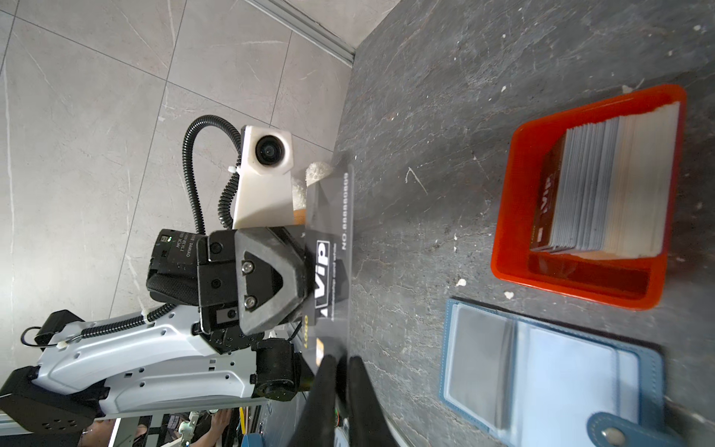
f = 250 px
Input: What's the length of the vector from the point at (466,144) to the tray seen at (580,286) in centimetres?
Output: 19.9 centimetres
Input: Please tell me the depth of the tray seen at (580,286) as seen from the camera. Answer in centimetres.
Output: 17.8 centimetres
Input: Which is nearer to us in this shot, the point at (440,418) or the card seen at (329,248)?
Output: The card seen at (329,248)
Input: Next, the distance between the card seen at (329,248) and the point at (120,88). Answer in centimetres.
Output: 74.7 centimetres
Input: What's the depth of the point at (470,121) in this frame in centimetres?
Output: 32.3 centimetres
Input: Could you check which is nearer to the camera, the point at (288,193) or the point at (354,411)?
Output: The point at (354,411)
Input: Which is the more faraway one, the point at (120,88) or the point at (466,144)?
Output: The point at (120,88)
Input: What is the depth value of the point at (535,356) in centimetres?
Output: 20.7 centimetres
